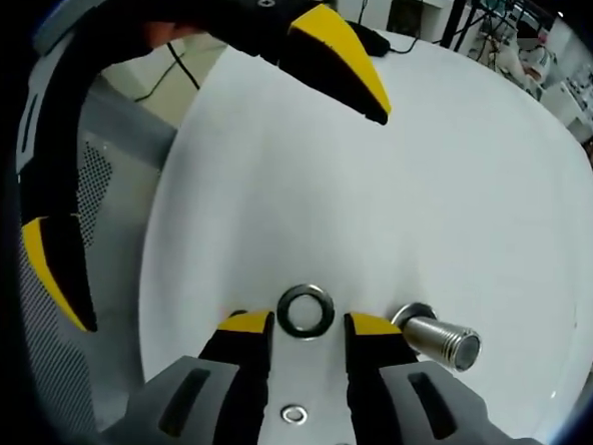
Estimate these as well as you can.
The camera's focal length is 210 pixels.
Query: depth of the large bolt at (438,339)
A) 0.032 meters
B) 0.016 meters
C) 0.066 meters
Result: C)
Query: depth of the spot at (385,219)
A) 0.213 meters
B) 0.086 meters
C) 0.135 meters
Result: C)
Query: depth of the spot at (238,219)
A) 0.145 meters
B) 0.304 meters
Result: A)
